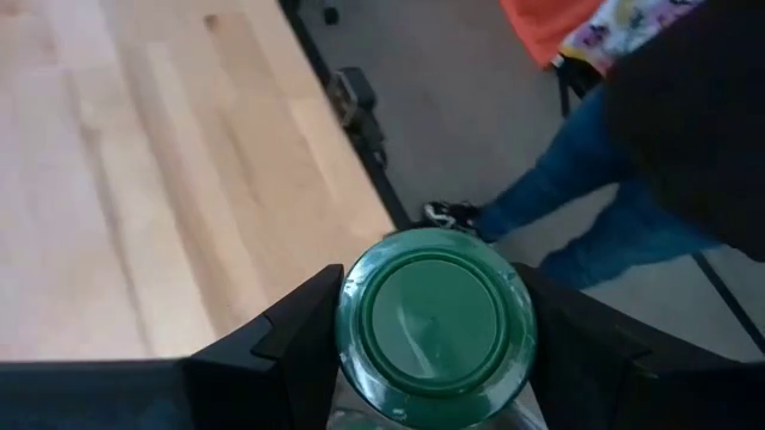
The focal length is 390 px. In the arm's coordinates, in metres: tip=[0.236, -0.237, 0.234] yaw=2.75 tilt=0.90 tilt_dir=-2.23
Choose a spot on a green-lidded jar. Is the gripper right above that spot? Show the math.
Green-lidded jar: pixel (435, 321)
Going straight down, the gripper lands at: (421, 286)
Error right in the image ≈ -0.006 m, ignoring height (the point only appears right of the landing spot because of the viewpoint)
Error up in the image ≈ -0.017 m
Image right, in the arm's axes = (cos(yaw), sin(yaw)) = (cos(2.75), sin(2.75)) = (-0.924, 0.382)
Image up, in the arm's axes = (-sin(yaw), cos(yaw)) = (-0.382, -0.924)
Move = error right × image right + error up × image up = -0.006 × (-0.924, 0.382) + (-0.017) × (-0.382, -0.924) = (0.012, 0.013) m
New position = tip + move = (0.236, -0.237) + (0.012, 0.013) = (0.248, -0.224) m
Distance to move = √(0.012² + 0.013²) = 0.018 m
Lined up (within 0.02 m)? 0.018 < 0.02, so yes
